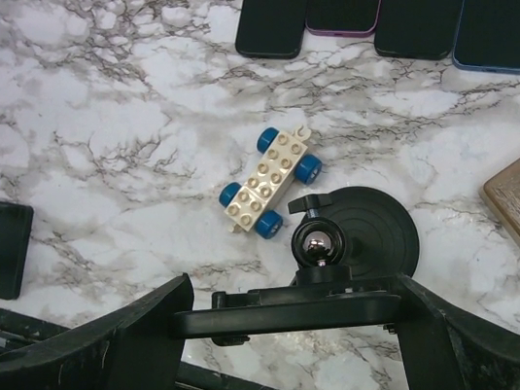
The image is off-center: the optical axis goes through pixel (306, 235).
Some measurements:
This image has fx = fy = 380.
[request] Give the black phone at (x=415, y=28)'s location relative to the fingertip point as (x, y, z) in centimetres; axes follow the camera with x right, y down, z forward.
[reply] (10.6, -20.9, 19.8)
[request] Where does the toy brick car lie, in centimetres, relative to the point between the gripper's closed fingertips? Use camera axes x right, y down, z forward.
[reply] (-1.3, -8.7, 19.9)
